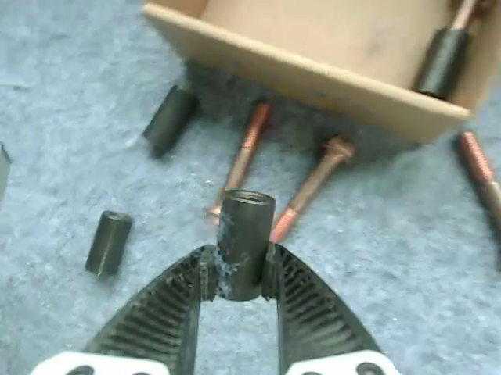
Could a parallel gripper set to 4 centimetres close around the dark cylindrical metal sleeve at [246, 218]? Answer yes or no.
Yes.
